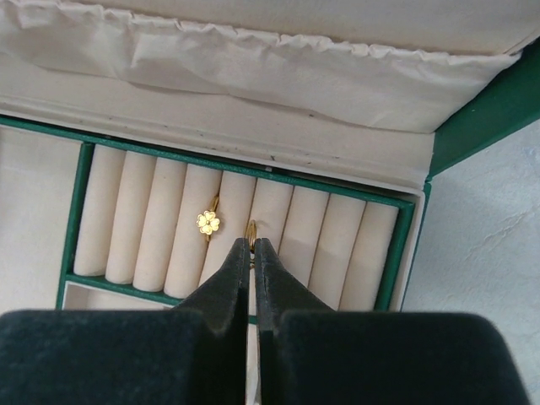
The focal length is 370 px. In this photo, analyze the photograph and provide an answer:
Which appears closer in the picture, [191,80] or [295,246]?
[191,80]

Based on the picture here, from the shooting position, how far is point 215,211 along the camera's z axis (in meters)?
0.162

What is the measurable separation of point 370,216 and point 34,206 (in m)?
0.168

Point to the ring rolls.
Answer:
(145,224)

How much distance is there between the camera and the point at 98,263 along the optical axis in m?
0.170

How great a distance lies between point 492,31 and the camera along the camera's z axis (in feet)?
0.301

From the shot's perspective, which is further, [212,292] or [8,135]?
[8,135]

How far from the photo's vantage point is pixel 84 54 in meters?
0.136

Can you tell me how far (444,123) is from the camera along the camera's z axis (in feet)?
0.477

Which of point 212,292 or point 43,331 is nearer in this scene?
point 43,331

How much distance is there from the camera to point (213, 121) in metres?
0.157

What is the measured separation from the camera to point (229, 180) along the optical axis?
16.3 centimetres

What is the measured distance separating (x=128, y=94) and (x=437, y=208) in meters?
0.175

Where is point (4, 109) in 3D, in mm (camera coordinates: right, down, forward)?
(-121, -43, 162)

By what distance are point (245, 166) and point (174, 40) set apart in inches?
2.44

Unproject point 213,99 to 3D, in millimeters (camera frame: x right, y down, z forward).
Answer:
(-24, -43, 153)

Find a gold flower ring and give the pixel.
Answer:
(208, 222)

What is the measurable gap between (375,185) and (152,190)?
98 mm

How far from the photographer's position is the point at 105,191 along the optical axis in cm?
16.7

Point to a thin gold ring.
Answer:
(252, 228)
